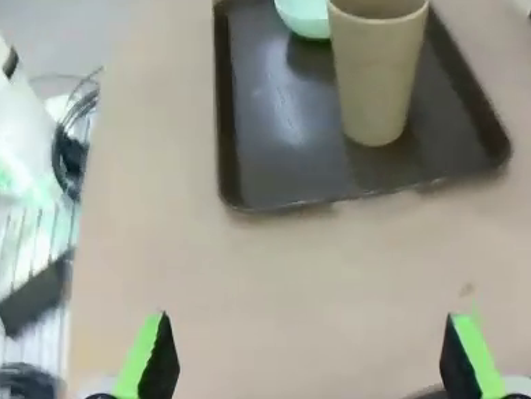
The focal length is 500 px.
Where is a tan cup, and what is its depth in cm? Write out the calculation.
Location: (377, 7)
Opposite edges: (335, 58), (418, 58)
Apparent size = 418 − 335 = 83 px
Actual size ≈ 7.2 cm
Distance = focal length × actual size / apparent size = 500 × 7.2 / 83 = 43.4 cm
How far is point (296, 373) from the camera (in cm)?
36.7
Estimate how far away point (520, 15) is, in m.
0.626
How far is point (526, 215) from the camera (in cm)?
43.5
